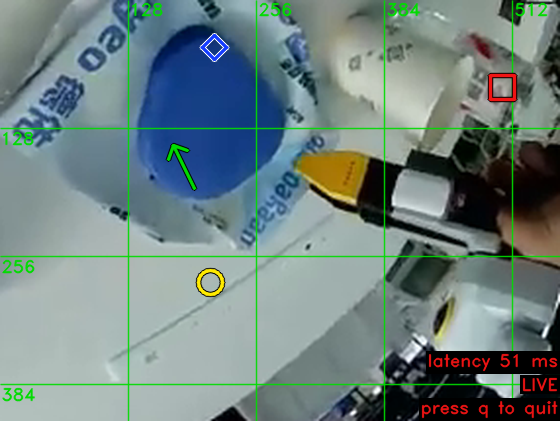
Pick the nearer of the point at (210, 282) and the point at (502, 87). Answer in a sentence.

Looking at the point at (210, 282) and the point at (502, 87), the camera sits closer to the point at (502, 87).

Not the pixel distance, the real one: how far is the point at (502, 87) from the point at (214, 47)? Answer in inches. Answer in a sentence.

Taking depth into account, the point at (502, 87) and the point at (214, 47) are 8.1in apart.

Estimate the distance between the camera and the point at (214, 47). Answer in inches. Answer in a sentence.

Judging by eye, the point at (214, 47) is 6.7in from the camera.

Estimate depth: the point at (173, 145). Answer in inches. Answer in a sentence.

The point at (173, 145) sits 7.3in from the camera.

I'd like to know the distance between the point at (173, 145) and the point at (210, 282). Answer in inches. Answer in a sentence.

From the point at (173, 145) to the point at (210, 282) it is 7.4in.

